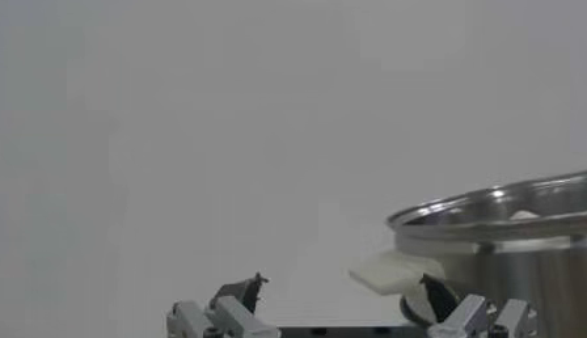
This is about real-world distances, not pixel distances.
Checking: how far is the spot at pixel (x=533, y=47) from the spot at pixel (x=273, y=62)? Looks like 17.3 in.
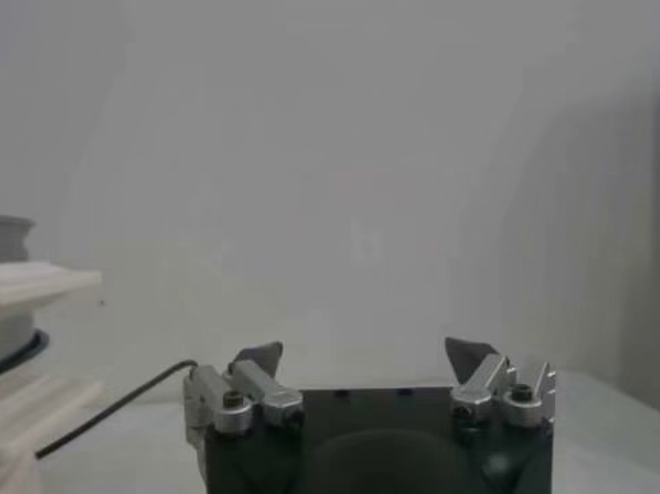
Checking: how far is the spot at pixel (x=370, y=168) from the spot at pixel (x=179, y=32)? Looks like 11.4 in.
